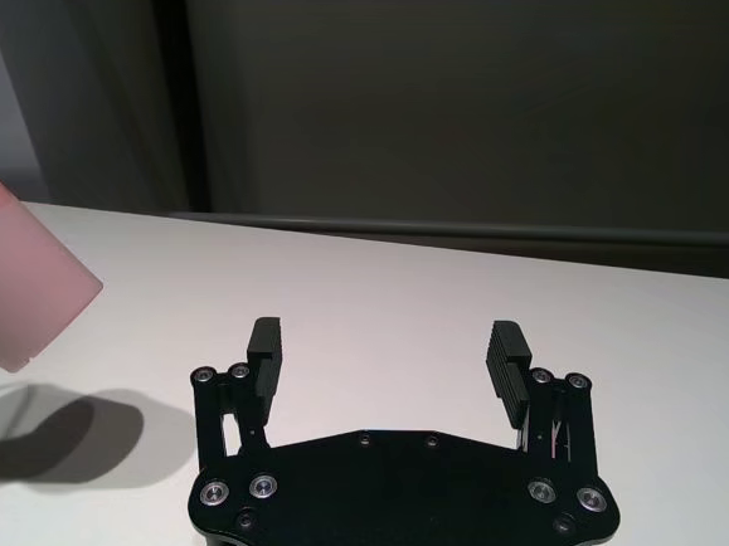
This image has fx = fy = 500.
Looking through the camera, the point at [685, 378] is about 32 centimeters away.
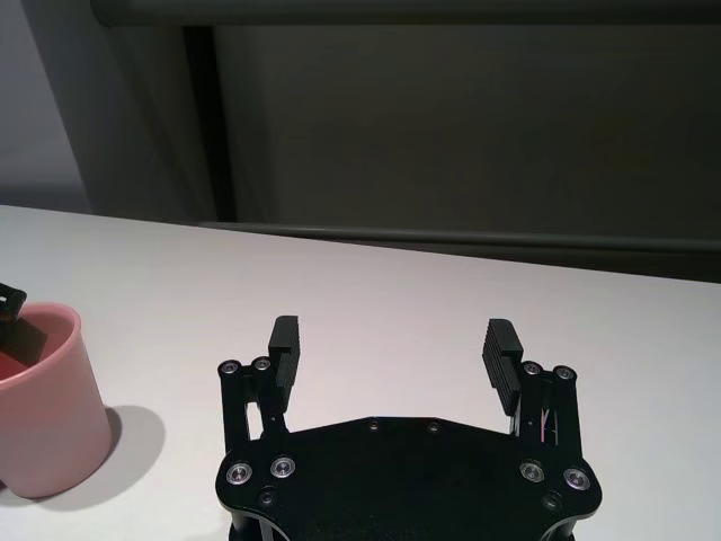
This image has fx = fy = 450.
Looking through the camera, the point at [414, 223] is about 98 centimeters away.
